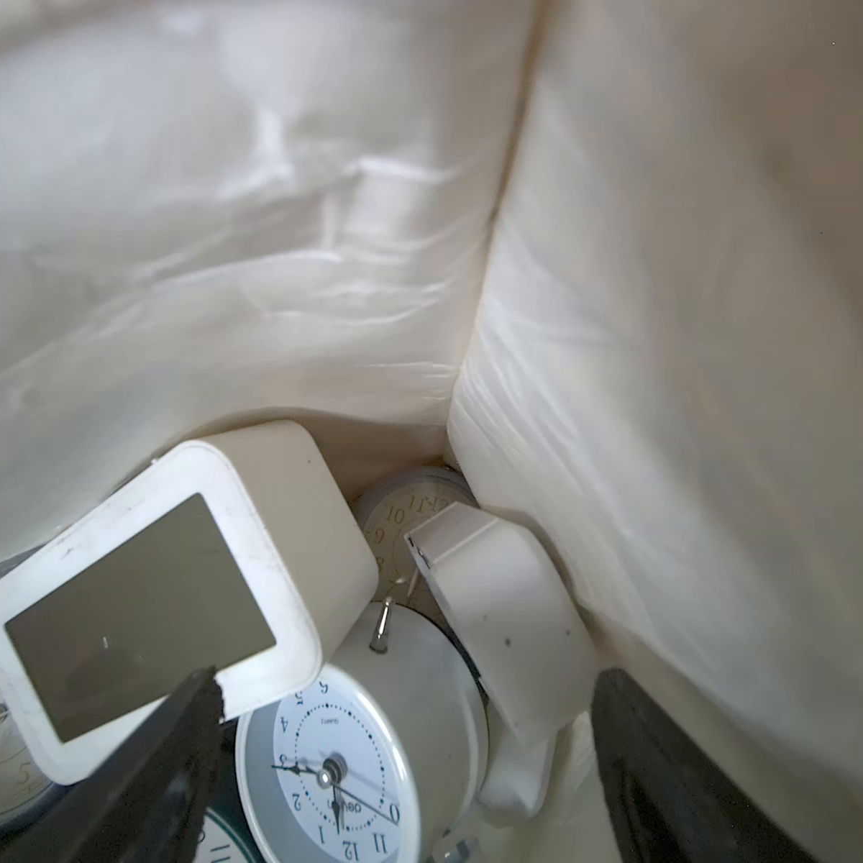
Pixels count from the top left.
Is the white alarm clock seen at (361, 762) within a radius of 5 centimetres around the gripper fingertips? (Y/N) N.
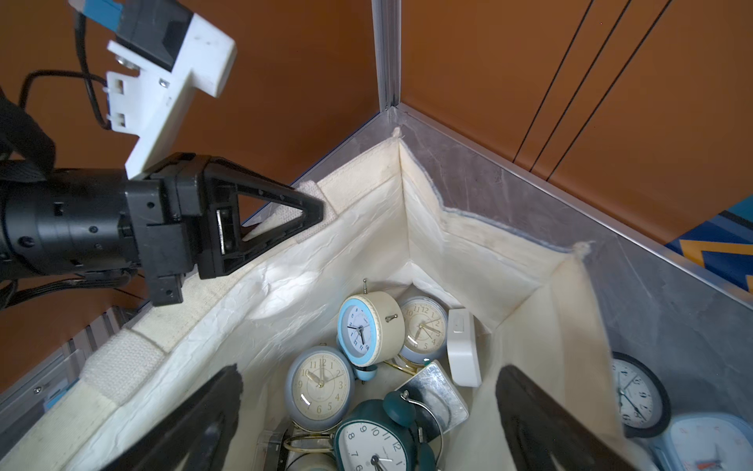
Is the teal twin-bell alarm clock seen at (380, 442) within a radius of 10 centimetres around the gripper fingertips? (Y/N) N.
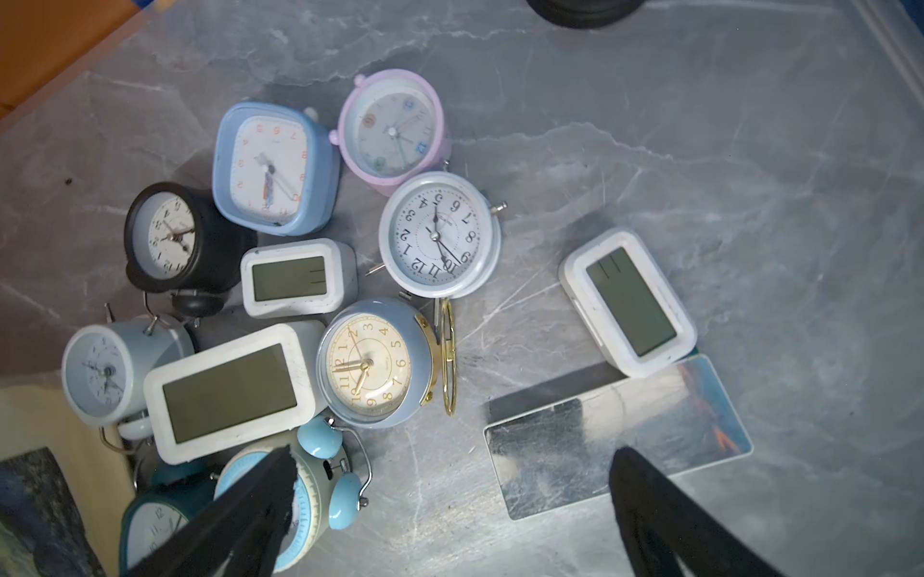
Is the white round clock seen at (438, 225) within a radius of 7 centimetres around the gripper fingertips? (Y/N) N.
